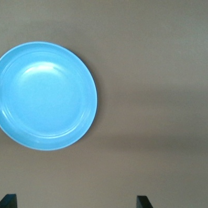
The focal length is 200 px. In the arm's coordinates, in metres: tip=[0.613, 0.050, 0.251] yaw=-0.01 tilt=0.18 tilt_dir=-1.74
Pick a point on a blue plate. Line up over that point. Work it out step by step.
Blue plate: pixel (42, 96)
Going straight down, the gripper lands at: (88, 122)
Offset right in the picture ~ -0.086 m
Offset up in the picture ~ 0.049 m
Picture right, in the arm's axes = (cos(yaw), sin(yaw)) = (cos(-0.01), sin(-0.01)) = (1.000, -0.010)
Picture up, in the arm's axes = (-sin(yaw), cos(yaw)) = (0.010, 1.000)
Move = offset right * picture right + offset up * picture up = -0.086 * (1.000, -0.010) + 0.049 * (0.010, 1.000) = (-0.086, 0.050) m
Target = tip + move = (0.613, 0.050) + (-0.086, 0.050) = (0.527, 0.100) m
Distance to move = sqrt((-0.086)**2 + 0.050**2) = 0.099 m
Lined up already (within 0.02 m)? 0.099 >= 0.02, so no
